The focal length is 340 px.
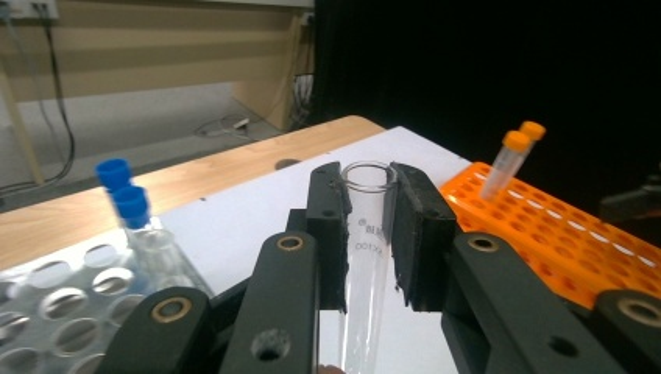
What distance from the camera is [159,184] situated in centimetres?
40.8

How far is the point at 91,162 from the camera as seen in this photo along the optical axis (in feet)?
4.80

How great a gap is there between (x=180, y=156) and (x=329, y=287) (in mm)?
1695

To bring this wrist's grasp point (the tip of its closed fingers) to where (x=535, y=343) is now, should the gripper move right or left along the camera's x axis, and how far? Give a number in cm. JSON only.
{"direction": "right", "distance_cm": 2.0}

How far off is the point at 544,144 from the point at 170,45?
1.41 m

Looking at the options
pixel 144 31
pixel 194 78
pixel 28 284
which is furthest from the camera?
pixel 194 78

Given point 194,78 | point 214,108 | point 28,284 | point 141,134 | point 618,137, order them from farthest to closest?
point 214,108 > point 141,134 > point 194,78 > point 618,137 > point 28,284

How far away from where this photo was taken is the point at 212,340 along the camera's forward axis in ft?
0.21

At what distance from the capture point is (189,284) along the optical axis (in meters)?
0.19

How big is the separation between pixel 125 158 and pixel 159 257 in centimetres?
157.3

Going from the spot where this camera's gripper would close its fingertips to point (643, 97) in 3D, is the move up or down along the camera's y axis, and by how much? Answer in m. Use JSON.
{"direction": "up", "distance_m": 0.213}

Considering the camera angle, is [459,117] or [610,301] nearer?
[610,301]

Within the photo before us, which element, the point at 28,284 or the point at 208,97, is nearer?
the point at 28,284

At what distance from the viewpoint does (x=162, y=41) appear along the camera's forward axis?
1.35 meters

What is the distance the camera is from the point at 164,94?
2.16m

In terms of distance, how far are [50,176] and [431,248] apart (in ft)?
5.61

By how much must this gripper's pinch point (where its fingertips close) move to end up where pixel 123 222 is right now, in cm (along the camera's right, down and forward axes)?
(-11.8, 1.6, 6.5)

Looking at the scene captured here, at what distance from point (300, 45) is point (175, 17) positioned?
0.62m

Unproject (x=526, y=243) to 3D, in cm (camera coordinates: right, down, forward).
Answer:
(19.0, 5.5, 32.7)

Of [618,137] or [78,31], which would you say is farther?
[78,31]

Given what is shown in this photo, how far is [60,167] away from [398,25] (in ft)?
4.88

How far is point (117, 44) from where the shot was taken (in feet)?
4.08

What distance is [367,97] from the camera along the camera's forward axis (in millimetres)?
1478

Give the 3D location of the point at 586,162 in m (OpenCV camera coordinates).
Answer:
(0.695, -0.065, 0.908)

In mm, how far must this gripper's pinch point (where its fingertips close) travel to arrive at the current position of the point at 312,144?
454

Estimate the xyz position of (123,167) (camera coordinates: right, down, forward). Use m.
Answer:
(-0.113, -0.011, 0.185)

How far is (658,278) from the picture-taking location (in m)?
0.32
